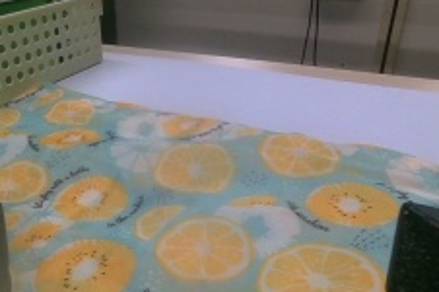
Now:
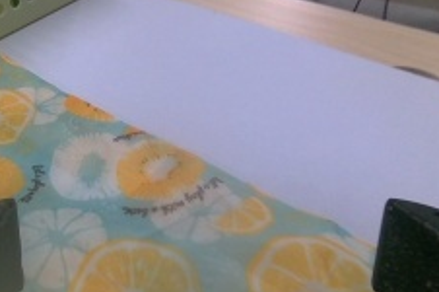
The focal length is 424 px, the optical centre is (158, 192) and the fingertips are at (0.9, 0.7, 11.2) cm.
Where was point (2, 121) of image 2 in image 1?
[75, 114]
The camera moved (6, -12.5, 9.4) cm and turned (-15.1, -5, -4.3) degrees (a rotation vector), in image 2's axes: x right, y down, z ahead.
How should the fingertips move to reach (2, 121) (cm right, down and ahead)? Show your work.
Match in image 1: (75, 114)
Lens distortion: small
With the camera's turn undone = (75, 114) rotated by (15.1, 5, 4.3) degrees = (118, -14)
Disparity in y = -14 - 121 = -135 px
Pixels from centre = -14 - 192 = -206 px
Depth = (focal length · move down - pixels from centre · move ahead) / disparity = (424 · (-12.5) - (-206) · 9.4) / (-135) = (-5300 - (-1936.4)) / (-135) = -3363.6 / (-135) = 24.9 cm
Right of the camera = (x - centre x) · depth / focal length = (2 - 158) · 24.9 / 424 = -9.2 cm
Down from the camera = (y - centre y) · depth / focal length = (121 - 192) · 24.9 / 424 = -4.2 cm
Offset = (right, down, depth) - fingertips = (-9.2, -4.2, 24.9) - (0.9, 0.7, 11.2) = (-10.1, -4.9, 13.7) cm
Between the fingers? no
